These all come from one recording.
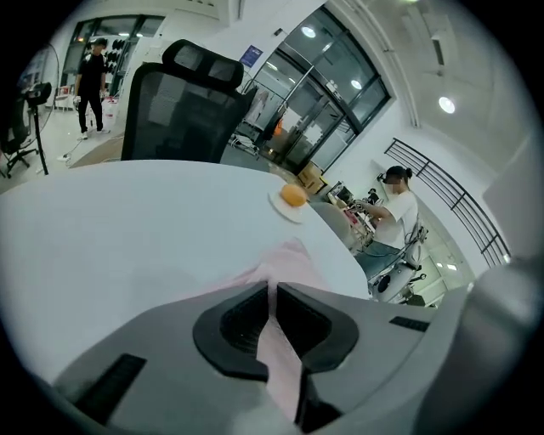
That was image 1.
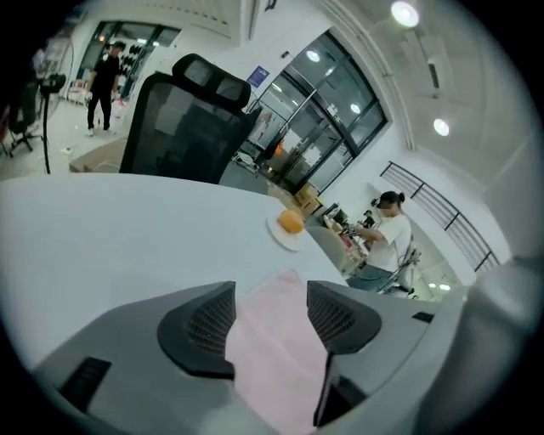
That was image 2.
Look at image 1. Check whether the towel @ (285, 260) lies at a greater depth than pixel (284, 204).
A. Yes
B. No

B. No

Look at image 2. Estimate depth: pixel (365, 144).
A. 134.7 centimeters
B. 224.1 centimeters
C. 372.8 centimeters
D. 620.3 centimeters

C. 372.8 centimeters

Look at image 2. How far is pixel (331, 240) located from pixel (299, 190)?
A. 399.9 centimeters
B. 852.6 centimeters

A. 399.9 centimeters

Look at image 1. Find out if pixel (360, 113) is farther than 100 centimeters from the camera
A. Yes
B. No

A. Yes

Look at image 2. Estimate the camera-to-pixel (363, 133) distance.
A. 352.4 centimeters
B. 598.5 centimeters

A. 352.4 centimeters

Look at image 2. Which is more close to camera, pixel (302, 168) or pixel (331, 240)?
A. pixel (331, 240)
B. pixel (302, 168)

A. pixel (331, 240)

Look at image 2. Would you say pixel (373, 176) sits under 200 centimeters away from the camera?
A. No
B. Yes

A. No

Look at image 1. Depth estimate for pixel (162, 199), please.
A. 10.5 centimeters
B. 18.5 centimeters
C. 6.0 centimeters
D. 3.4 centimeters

B. 18.5 centimeters

